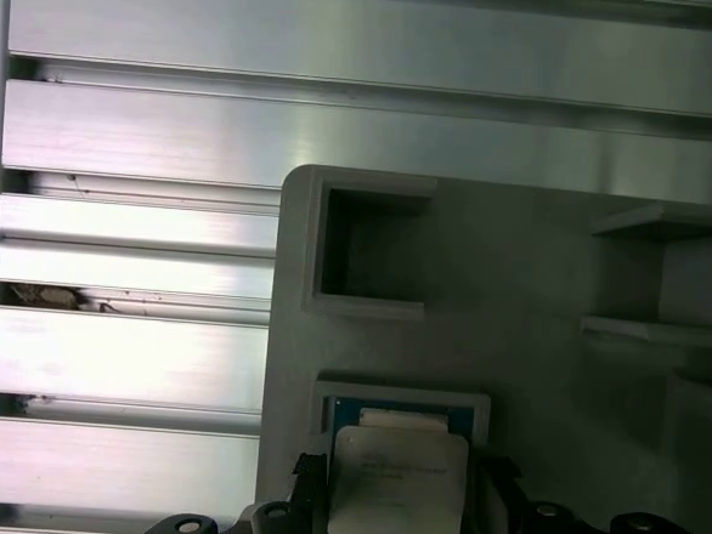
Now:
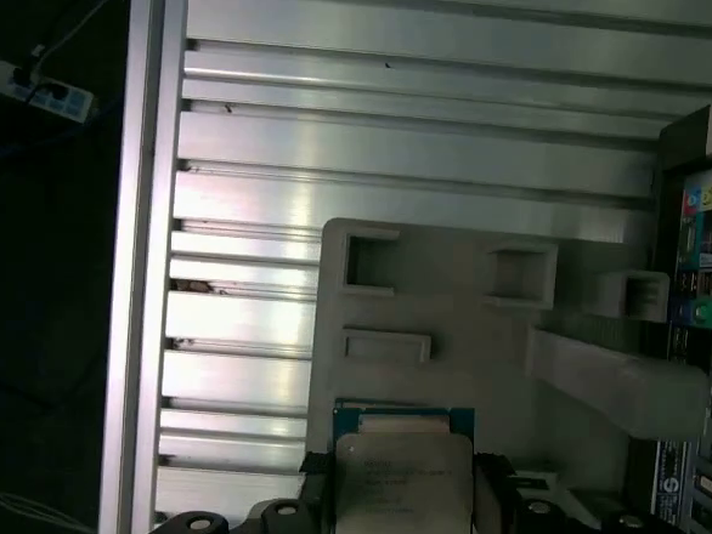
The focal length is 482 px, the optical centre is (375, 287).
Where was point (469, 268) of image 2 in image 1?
[558, 264]
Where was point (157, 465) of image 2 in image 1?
out of view
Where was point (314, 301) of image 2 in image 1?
[265, 324]
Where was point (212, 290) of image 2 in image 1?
[85, 304]
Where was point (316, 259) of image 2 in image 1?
[271, 245]
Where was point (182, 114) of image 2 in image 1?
out of view
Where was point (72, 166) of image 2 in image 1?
hidden
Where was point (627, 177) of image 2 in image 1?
out of view
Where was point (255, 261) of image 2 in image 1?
[162, 250]
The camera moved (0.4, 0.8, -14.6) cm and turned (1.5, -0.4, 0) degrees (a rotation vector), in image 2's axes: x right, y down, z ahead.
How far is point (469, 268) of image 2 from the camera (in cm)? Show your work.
Same point in image 1: (558, 264)
Lens distortion: small
Corrected for the turn = (558, 264) rotated by (-1.5, 0.4, 0) degrees = (562, 277)
Parallax in x = 562 − 469 = 93 px
Pixels from centre = 562 − 375 = 187 px
Depth = (focal length × move right − pixels from centre × move ahead) / parallax = (482 × 0.4 − 187 × (-14.6)) / 93 = (192.8 − (-2730.2)) / 93 = 2923 / 93 = 31.4 cm
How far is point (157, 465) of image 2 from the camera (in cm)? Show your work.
Same point in image 1: out of view, so can't triangulate
Depth by eye ≈ 32.2 cm
